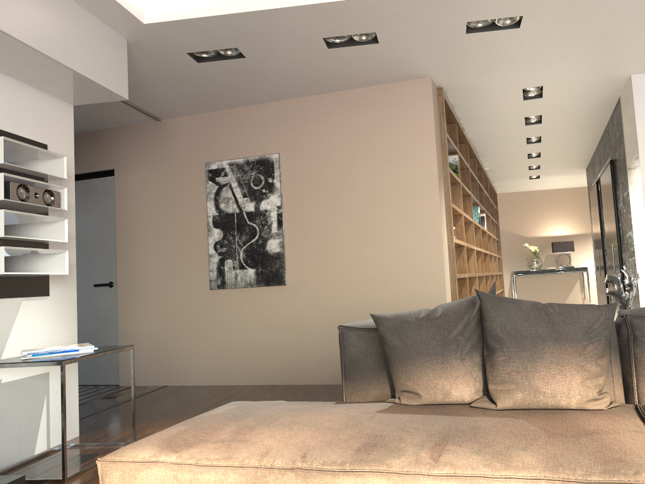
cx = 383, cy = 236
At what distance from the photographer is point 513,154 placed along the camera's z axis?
25.5ft

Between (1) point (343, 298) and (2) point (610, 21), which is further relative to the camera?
(1) point (343, 298)

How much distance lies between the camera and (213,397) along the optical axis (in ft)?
14.5

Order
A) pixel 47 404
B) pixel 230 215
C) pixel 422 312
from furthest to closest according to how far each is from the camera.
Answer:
pixel 230 215, pixel 47 404, pixel 422 312

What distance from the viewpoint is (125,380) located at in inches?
206

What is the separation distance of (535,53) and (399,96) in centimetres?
113

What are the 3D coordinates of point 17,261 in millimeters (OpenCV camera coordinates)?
(-2080, 144, 3147)

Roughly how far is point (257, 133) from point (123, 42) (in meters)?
1.58

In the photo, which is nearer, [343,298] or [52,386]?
[52,386]

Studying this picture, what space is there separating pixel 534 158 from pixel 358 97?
420 centimetres

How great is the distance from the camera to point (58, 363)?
103 inches

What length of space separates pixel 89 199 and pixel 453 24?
402 cm

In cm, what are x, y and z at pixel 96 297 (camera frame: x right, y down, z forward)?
(-282, 60, 544)

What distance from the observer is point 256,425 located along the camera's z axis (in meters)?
1.74

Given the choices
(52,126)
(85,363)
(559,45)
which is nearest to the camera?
(52,126)

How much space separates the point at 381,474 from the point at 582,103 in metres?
5.06

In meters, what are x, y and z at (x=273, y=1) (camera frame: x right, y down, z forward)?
(-0.65, -1.40, 3.31)

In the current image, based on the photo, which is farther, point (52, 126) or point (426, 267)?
point (426, 267)

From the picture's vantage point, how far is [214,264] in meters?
5.01

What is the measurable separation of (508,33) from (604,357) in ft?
8.97

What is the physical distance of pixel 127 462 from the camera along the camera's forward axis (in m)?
1.59

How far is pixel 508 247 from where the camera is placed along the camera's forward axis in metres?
11.4

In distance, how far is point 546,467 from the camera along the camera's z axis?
4.24ft
